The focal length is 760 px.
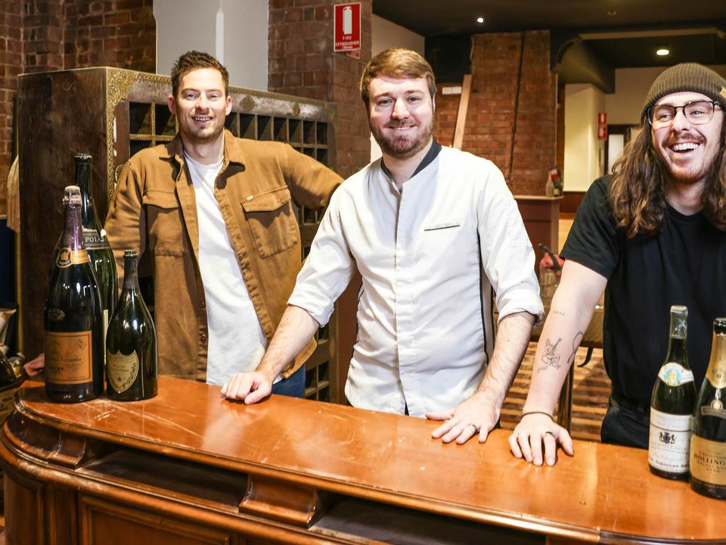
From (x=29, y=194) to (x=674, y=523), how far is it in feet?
9.40

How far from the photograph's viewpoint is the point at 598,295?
164cm

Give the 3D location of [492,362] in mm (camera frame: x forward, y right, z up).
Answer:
(1746, 299, -206)

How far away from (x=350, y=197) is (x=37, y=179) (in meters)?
1.69

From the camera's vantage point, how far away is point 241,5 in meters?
4.39

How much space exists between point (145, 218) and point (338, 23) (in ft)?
7.17

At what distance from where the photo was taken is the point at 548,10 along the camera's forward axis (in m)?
8.34

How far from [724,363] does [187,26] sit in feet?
12.8

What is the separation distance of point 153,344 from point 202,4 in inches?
122

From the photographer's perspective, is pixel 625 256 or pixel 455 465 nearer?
pixel 455 465

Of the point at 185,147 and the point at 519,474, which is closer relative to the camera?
the point at 519,474

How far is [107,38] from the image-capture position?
4.92 m

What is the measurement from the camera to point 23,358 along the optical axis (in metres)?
3.96

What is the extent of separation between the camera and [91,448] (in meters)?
1.58

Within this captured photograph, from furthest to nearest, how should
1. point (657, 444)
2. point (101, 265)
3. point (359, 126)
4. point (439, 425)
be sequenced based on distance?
point (359, 126) → point (101, 265) → point (439, 425) → point (657, 444)

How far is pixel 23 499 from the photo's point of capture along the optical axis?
64.0 inches

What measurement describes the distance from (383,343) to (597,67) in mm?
11862

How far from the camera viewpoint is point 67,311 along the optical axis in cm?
169

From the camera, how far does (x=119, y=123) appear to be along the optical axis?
3.02 metres

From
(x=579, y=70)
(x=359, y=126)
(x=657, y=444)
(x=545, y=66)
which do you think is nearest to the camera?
(x=657, y=444)

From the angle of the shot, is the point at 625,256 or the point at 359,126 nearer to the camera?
the point at 625,256

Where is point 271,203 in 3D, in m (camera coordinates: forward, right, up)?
(2.67, -0.31, 0.24)

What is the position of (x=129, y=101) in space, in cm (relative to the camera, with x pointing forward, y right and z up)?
(306, -91, 67)
